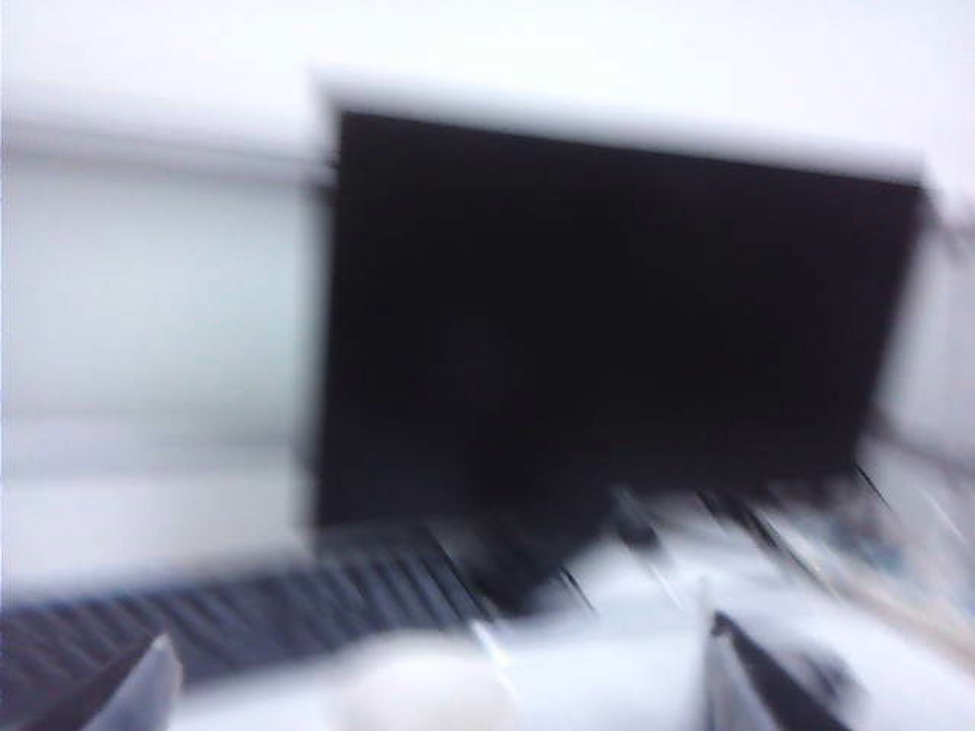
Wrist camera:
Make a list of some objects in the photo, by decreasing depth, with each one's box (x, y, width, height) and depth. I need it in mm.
- black computer monitor: [315, 111, 607, 413]; 499 mm
- black keyboard: [0, 550, 491, 175]; 482 mm
- white round object: [335, 632, 181, 99]; 333 mm

